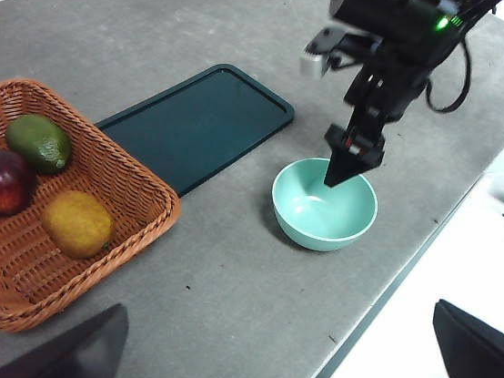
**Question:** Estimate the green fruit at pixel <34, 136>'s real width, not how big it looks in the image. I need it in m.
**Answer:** The width of the green fruit at pixel <34, 136> is 0.051 m.

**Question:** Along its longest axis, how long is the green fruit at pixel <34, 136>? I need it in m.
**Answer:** The estimate for the length of the green fruit at pixel <34, 136> is 0.075 m.

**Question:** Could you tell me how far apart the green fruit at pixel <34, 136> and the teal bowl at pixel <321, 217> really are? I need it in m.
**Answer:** The estimated distance from the teal bowl at pixel <321, 217> to the green fruit at pixel <34, 136> is 0.333 m.

